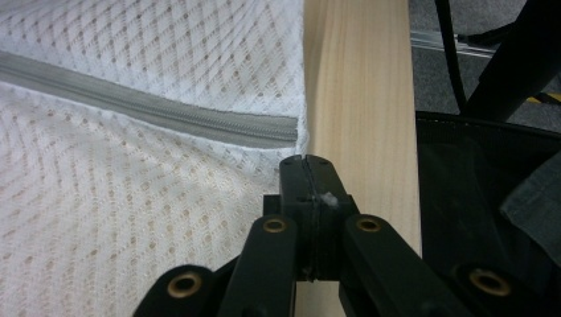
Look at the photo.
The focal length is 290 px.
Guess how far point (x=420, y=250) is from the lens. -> Looks like 0.11 m.
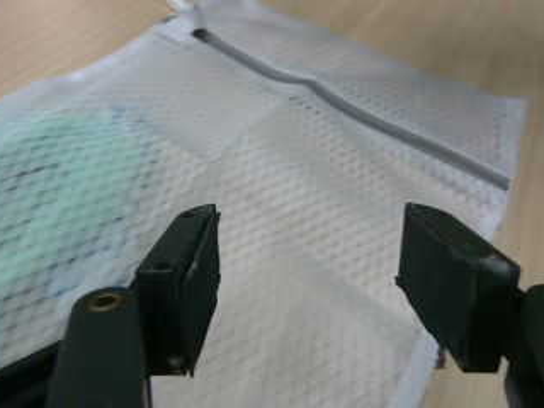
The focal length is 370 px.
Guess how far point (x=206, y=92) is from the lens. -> Looks like 0.27 m.
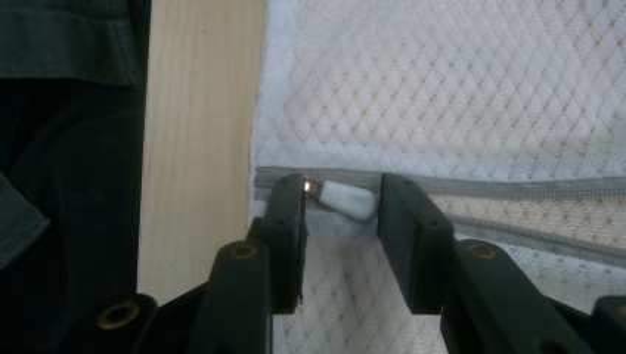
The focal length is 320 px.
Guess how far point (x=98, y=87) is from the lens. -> Looks like 0.18 m.
